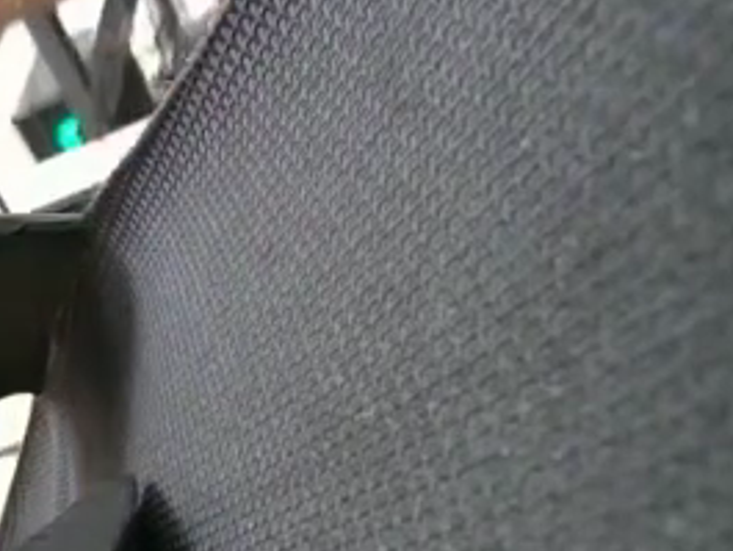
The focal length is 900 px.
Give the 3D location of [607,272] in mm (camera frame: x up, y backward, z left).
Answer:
(0, -65, -16)

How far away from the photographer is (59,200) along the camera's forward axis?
0.777 metres

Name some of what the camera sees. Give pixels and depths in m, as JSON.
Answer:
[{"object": "textured sole", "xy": [607, 275], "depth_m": 0.065}]

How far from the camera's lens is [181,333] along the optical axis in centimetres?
10.3

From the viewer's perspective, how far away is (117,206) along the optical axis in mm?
124

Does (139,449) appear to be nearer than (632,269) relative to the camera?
No

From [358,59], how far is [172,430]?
44 millimetres

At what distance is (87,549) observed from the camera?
0.252ft

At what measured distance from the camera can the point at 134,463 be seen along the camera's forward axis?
10.4cm

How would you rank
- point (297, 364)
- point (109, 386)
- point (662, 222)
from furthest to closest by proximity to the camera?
1. point (109, 386)
2. point (297, 364)
3. point (662, 222)

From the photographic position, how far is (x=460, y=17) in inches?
3.20

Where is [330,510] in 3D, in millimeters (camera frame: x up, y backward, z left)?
(-20, -77, 3)

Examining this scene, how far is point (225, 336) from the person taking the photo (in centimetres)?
9.7

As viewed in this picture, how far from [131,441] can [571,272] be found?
6.1 cm

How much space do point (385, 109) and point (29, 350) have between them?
0.274 ft

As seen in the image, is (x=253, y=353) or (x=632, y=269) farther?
(x=253, y=353)

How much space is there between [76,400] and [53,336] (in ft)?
0.053

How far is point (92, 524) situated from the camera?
0.083 m
